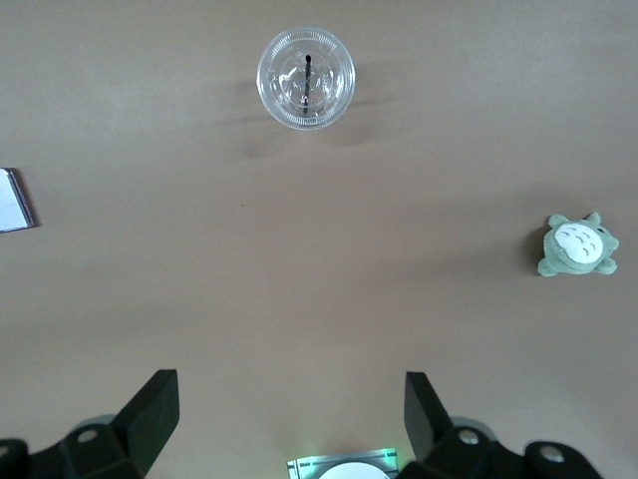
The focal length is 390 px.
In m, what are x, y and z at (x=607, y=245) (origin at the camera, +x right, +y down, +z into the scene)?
(0.403, 0.007, 0.538)

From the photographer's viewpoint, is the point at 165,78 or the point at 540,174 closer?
the point at 165,78

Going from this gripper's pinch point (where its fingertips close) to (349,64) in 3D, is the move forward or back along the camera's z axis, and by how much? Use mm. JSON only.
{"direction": "forward", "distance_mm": 226}

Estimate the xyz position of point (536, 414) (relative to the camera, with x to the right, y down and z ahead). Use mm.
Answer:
(379, 306, 673)

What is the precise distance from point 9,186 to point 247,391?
0.465 meters

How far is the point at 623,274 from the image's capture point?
1.991 ft

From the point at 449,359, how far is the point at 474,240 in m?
0.205

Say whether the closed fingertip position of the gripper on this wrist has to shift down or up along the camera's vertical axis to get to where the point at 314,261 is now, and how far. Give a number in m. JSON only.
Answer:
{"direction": "up", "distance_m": 0.028}

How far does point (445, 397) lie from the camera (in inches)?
25.92

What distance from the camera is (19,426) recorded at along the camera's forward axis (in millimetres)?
652

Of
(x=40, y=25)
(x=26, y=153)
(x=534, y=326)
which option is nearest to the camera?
(x=40, y=25)

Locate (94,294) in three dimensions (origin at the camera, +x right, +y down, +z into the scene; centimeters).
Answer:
(-35.2, 8.3, 59.2)

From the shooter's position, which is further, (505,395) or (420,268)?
(505,395)

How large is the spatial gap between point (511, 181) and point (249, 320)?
0.450 metres

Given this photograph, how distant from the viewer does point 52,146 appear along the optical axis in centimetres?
53.3

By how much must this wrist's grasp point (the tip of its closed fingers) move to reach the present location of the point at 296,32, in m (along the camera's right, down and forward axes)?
(-0.014, -0.264, 0.211)

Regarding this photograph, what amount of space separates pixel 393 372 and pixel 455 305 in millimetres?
152

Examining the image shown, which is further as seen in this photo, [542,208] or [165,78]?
[542,208]

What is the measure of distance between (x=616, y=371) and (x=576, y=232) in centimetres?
30.2

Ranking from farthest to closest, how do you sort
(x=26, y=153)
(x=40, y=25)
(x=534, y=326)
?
1. (x=534, y=326)
2. (x=26, y=153)
3. (x=40, y=25)

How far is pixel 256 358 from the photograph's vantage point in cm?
62.9

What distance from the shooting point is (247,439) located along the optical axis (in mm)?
671

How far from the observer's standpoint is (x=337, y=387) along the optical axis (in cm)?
64.7

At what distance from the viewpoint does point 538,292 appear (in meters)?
0.612

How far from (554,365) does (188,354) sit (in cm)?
61.1

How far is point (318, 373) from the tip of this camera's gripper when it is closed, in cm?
50.2

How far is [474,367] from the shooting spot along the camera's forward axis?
2.113 ft
